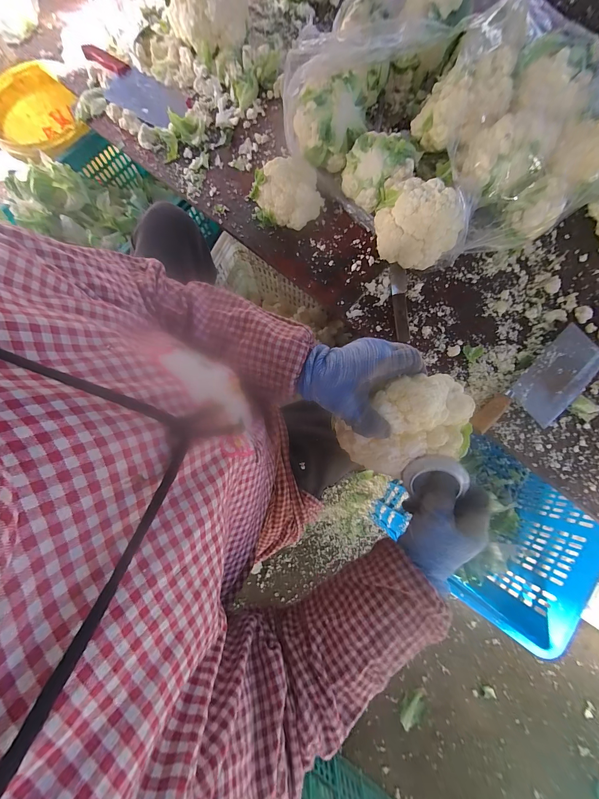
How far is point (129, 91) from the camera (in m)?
0.617
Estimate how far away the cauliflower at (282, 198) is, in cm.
53.5
